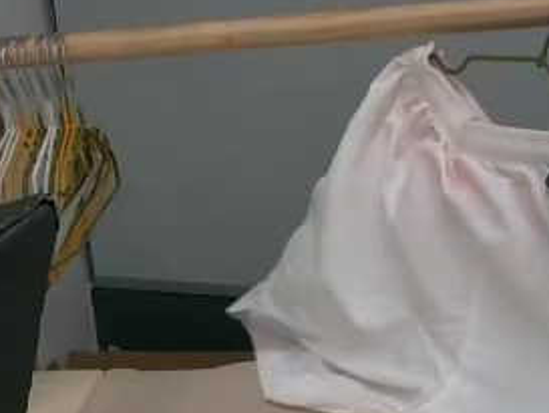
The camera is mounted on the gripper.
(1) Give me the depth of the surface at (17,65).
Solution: 74.6 cm
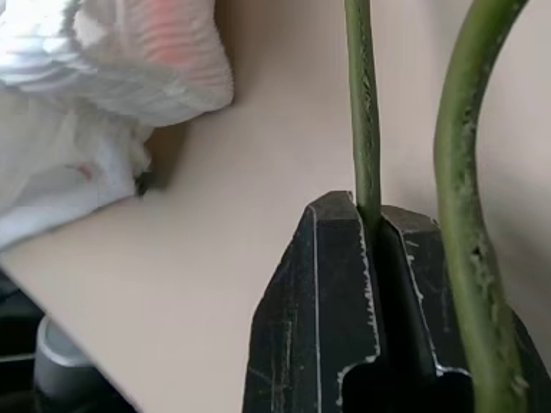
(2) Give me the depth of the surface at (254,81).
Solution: 15.6 cm
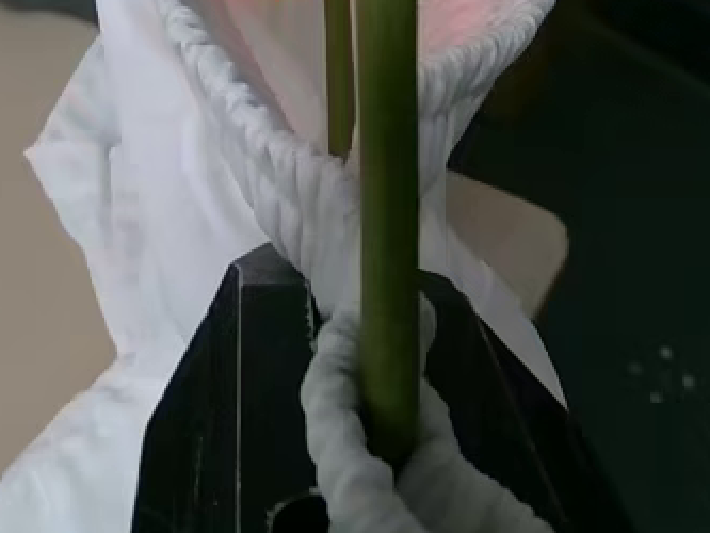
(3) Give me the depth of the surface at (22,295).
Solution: 37.7 cm
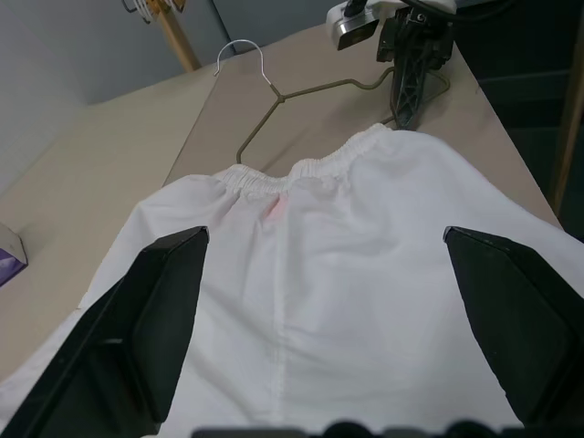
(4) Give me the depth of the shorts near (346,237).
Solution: 27.2 cm
